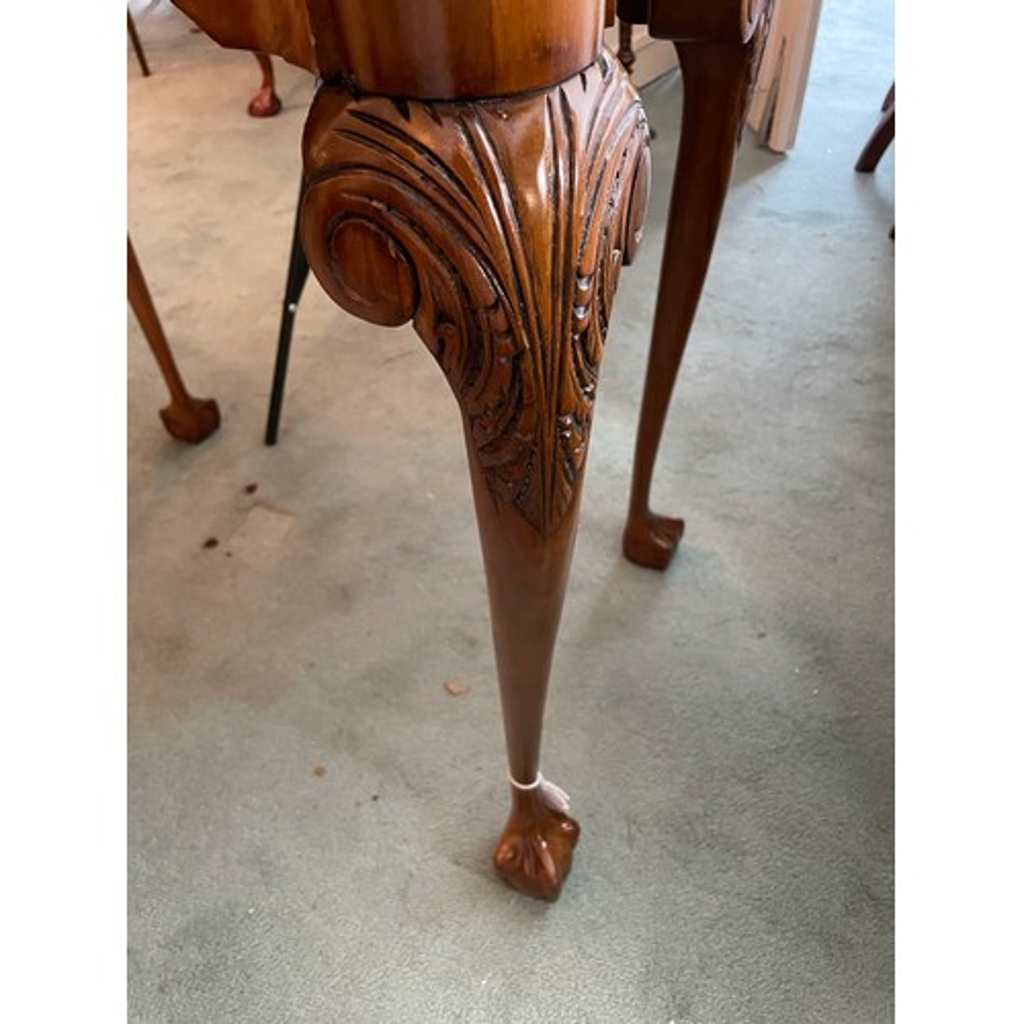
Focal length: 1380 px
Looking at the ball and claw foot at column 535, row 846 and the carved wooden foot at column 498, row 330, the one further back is the ball and claw foot.
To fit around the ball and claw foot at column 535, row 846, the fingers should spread 0.2 ft.
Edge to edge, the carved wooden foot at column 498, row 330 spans 0.5 ft.
